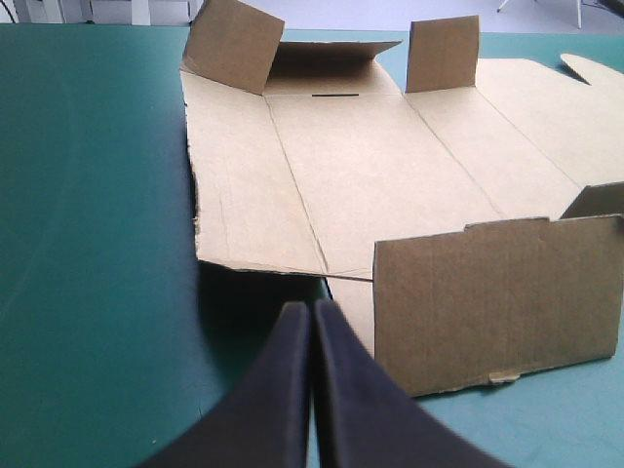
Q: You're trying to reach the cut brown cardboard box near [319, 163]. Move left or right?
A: Right, as far as I can tell.
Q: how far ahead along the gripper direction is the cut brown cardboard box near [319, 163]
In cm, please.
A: About 35.8 centimeters along the axis.
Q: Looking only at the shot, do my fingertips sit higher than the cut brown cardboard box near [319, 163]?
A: No.
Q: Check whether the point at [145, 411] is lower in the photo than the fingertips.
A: Yes.
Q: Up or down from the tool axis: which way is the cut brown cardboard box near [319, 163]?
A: Move down.
